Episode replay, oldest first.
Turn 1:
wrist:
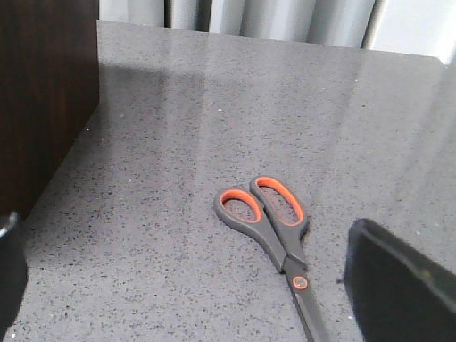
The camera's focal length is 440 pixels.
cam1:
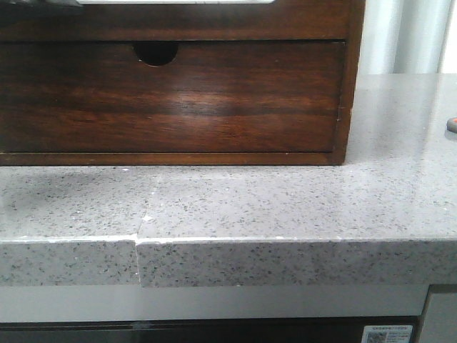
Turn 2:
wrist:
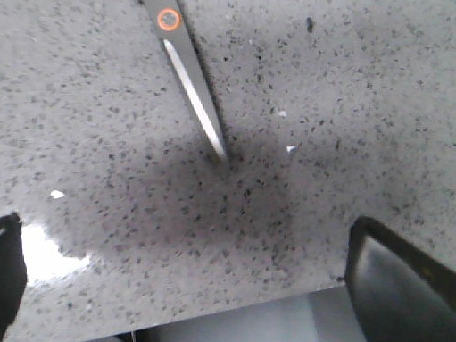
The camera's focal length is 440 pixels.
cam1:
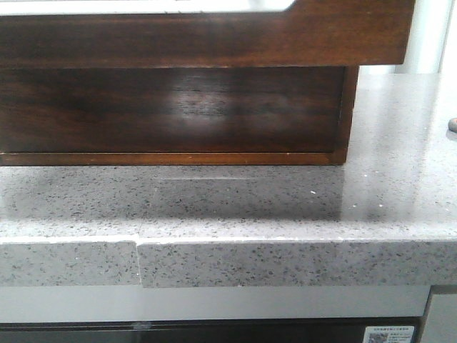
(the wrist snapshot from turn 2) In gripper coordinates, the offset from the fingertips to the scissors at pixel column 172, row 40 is 0.9 centimetres to the left, 3.7 centimetres up and 11.1 centimetres forward.
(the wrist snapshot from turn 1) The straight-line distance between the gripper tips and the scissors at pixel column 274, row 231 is 25.7 centimetres.
